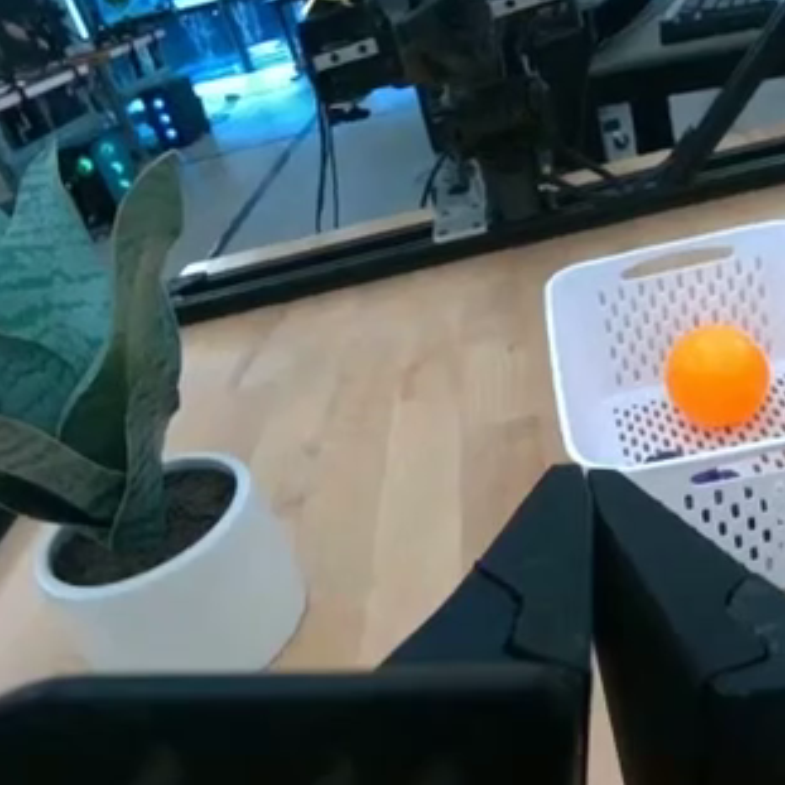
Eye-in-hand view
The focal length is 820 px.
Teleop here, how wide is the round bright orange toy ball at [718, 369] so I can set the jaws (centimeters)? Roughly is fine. 5
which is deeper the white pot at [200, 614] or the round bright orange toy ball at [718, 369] round bright orange toy ball
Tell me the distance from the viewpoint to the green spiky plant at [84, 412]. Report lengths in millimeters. 307
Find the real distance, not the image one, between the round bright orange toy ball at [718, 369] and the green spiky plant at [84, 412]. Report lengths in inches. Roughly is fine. 11
